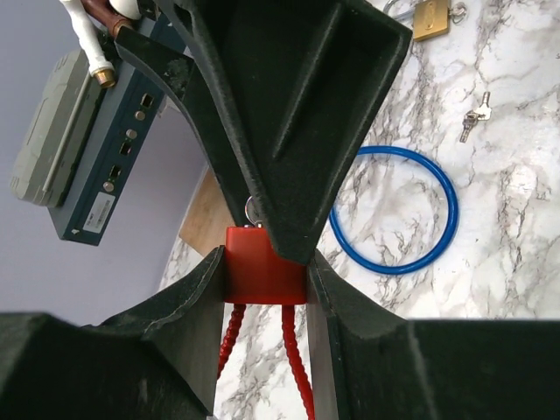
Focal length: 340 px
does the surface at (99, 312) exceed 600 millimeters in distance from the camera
yes
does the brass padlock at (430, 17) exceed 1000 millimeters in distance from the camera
no
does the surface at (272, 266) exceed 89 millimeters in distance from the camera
yes
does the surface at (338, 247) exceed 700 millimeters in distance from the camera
no
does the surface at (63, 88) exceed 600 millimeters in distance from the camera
no
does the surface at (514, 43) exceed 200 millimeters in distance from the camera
yes
